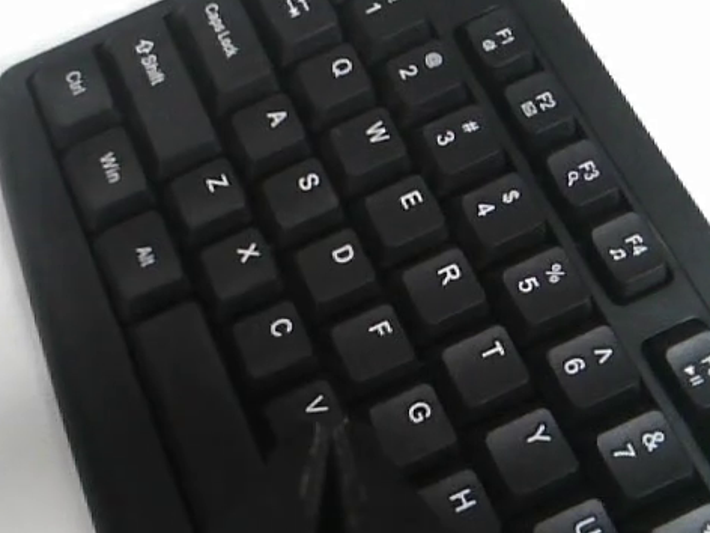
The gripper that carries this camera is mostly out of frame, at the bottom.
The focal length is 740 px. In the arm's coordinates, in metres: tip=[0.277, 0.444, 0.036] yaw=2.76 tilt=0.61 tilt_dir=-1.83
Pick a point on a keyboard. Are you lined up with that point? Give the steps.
Keyboard: at (351, 262)
Going straight down, the gripper lands at: (335, 512)
Offset right in the image ≈ 0.003 m
Offset up in the image ≈ 0.052 m
Image right, in the arm's axes = (cos(yaw), sin(yaw)) = (cos(2.76), sin(2.76)) = (-0.928, 0.372)
Image up, in the arm's axes = (-sin(yaw), cos(yaw)) = (-0.372, -0.928)
Move = offset right × image right + offset up × image up = 0.003 × (-0.928, 0.372) + 0.052 × (-0.372, -0.928) = (-0.022, -0.047) m
Goal = tip + move = (0.277, 0.444) + (-0.022, -0.047) = (0.255, 0.397) m
Distance to move = √((-0.022)² + (-0.047)²) = 0.052 m
Lined up (within 0.02 m)? 0.052 ≥ 0.02, so no
